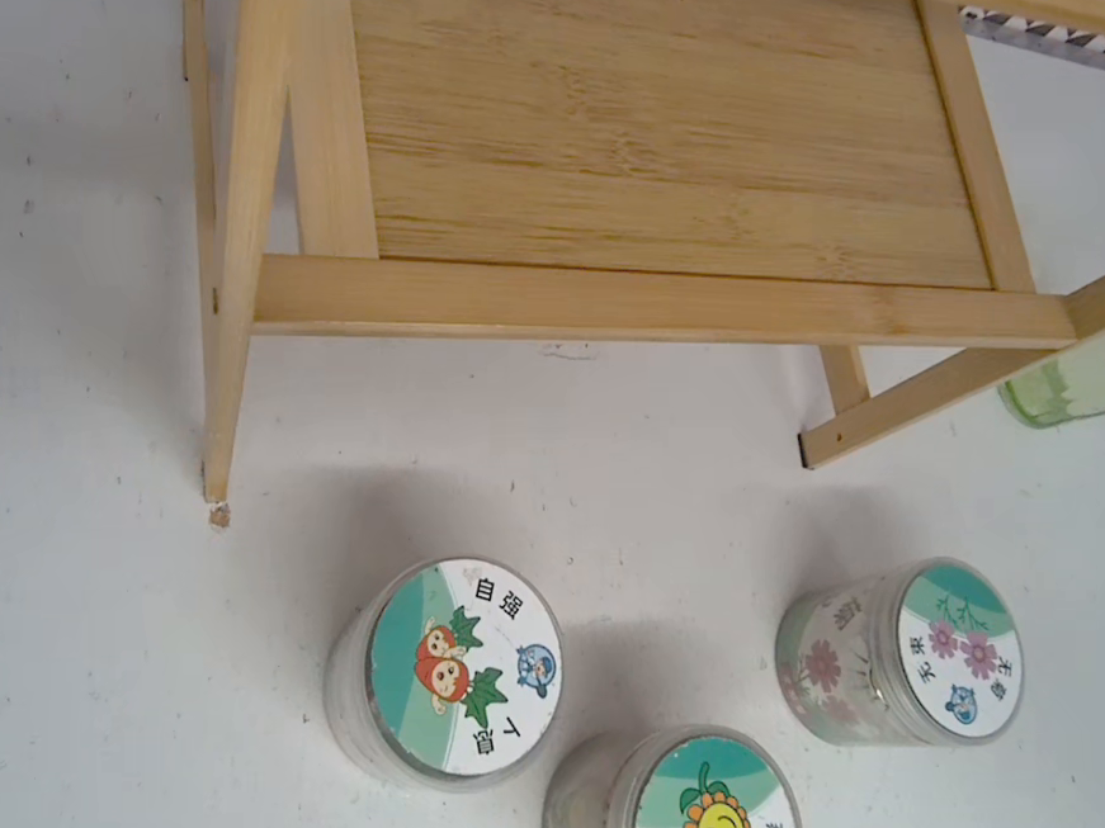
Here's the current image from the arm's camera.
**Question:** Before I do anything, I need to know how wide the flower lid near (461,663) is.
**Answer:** 0.075m

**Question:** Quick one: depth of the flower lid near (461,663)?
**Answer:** 0.319m

